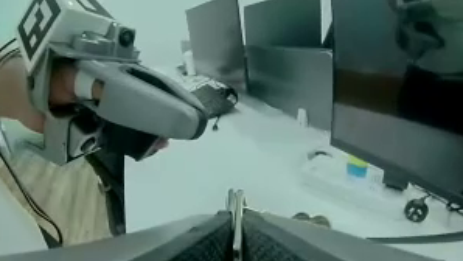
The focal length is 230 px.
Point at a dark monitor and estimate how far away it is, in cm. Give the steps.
Pixel: (213, 22)
Opposite edges: (211, 0), (221, 81)
Span in the image = sqrt((221 - 211)**2 + (81 - 0)**2) = 82 px
Physical span ~ 36.2 cm
Depth = focal length * physical span / span in the image = 230 * 36.2 / 82 = 101.5 cm
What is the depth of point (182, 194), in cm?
49.4
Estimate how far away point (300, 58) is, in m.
0.745
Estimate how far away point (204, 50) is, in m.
1.179
